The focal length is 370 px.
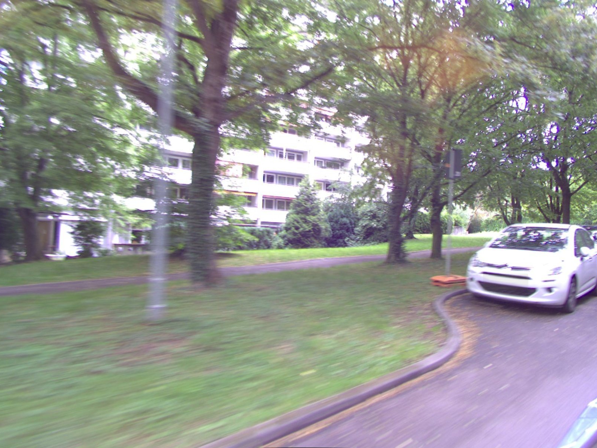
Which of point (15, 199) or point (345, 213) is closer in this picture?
point (15, 199)

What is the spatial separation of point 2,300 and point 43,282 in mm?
3475

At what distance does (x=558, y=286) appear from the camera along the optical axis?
6002 millimetres

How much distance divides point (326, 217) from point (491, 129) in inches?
568

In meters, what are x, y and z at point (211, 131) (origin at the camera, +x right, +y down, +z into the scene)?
(-1.78, -1.82, 7.57)

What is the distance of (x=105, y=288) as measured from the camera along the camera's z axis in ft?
27.0

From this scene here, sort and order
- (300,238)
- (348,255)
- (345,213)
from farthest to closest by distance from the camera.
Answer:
(345,213), (300,238), (348,255)

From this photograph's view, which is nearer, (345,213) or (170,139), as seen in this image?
(170,139)

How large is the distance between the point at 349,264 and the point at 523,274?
6.88 meters

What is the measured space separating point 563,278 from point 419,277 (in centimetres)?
324

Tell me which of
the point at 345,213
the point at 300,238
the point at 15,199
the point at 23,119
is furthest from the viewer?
the point at 345,213

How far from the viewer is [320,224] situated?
27273 millimetres

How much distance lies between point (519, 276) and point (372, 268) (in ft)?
18.1

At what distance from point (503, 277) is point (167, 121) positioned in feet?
19.6

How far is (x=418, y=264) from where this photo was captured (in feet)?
39.6

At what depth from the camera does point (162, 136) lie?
5.19m

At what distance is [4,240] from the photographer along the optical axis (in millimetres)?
19442

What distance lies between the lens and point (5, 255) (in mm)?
21202

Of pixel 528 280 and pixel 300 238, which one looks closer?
pixel 528 280

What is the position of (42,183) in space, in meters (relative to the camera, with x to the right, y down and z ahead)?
(-11.35, -1.74, 16.62)

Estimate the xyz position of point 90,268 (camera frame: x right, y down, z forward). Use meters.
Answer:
(-6.63, 1.37, 11.95)

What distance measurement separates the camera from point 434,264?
12.2 meters

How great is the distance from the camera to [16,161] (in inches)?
603
